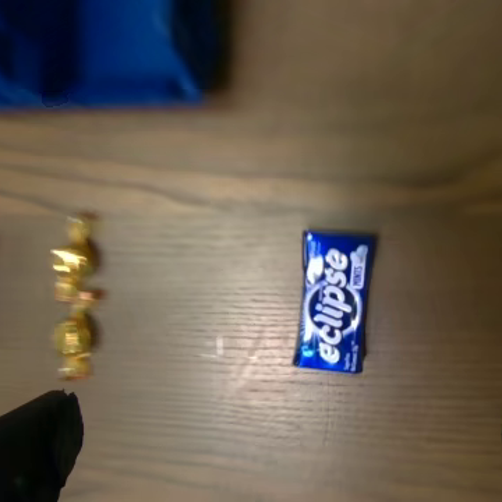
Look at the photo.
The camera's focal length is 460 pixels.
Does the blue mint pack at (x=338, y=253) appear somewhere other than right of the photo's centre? no
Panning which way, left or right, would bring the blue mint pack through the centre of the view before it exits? right
